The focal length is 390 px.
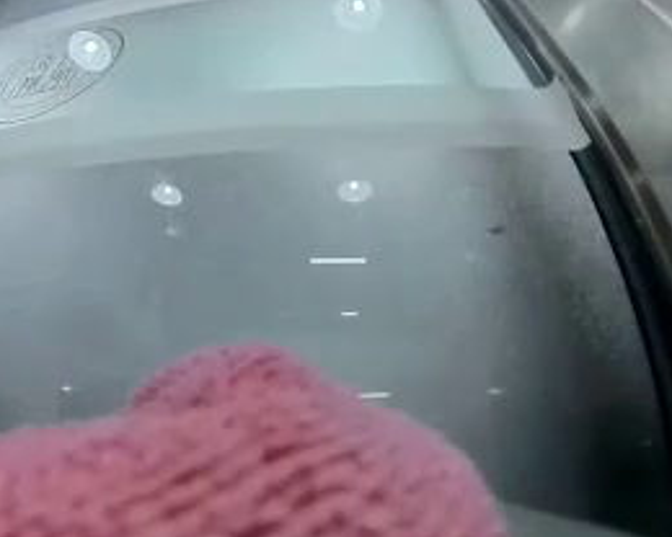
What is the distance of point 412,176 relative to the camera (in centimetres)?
17.8

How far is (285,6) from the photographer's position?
26.7cm

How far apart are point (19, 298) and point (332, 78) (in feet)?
0.679

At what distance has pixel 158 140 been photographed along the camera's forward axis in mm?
195

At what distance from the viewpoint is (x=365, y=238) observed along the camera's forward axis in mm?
163

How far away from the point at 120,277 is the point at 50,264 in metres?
0.043

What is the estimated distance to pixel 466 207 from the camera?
0.170m

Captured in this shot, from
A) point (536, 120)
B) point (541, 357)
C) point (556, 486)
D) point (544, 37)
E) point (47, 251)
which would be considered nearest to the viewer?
point (556, 486)

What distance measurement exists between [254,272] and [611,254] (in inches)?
6.22

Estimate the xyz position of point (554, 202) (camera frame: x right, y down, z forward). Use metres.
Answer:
(0.102, -0.030, 0.172)

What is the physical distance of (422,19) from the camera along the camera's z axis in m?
0.250

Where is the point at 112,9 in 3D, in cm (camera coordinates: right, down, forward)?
(-20.3, -24.8, 28.7)

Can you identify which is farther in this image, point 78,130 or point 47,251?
point 78,130

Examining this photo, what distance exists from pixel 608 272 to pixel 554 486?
0.303ft

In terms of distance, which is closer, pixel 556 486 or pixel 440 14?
pixel 556 486

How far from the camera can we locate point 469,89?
0.686ft

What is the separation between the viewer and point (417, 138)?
19.0 cm

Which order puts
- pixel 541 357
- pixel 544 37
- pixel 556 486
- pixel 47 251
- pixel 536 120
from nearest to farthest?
pixel 556 486, pixel 541 357, pixel 47 251, pixel 536 120, pixel 544 37

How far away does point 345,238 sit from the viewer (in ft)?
0.536

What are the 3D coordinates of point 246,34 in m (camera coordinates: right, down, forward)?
(-0.059, -0.167, 0.246)

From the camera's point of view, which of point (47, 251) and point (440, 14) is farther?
point (440, 14)

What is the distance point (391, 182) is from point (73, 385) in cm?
16.3

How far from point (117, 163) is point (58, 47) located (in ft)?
0.644
